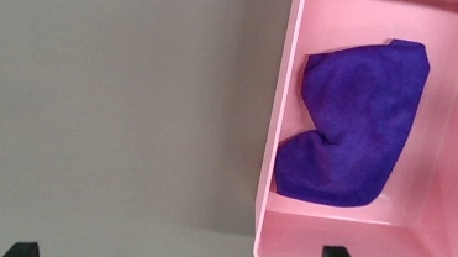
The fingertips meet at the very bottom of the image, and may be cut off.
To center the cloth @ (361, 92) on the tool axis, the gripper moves 7.1 in right and 0.1 in up.
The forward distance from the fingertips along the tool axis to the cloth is 15.5 in.
